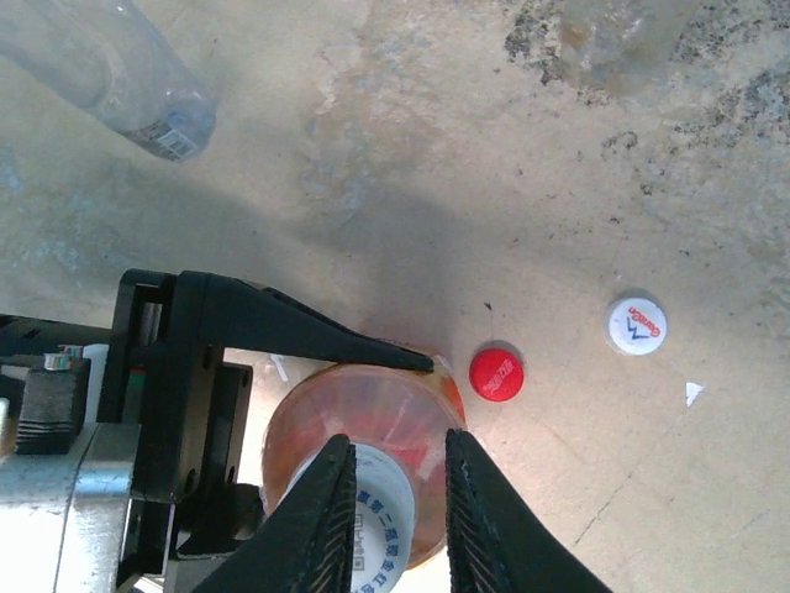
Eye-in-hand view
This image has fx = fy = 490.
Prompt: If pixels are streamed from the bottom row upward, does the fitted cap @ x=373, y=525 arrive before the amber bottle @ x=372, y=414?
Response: Yes.

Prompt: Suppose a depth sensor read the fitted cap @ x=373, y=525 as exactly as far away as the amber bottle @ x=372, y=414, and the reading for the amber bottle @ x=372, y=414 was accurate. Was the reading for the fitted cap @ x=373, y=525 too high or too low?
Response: Too high.

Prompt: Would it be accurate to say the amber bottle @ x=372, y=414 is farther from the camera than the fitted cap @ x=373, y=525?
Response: Yes.

